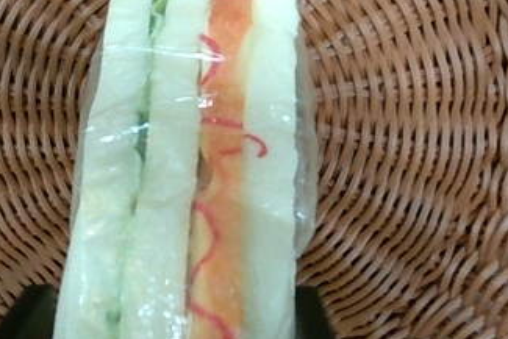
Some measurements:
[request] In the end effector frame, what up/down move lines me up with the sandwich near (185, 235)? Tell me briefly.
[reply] Target offset 3.3 cm up.
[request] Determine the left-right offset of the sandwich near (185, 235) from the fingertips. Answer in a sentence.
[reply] I'd say 0.5 cm to the right.
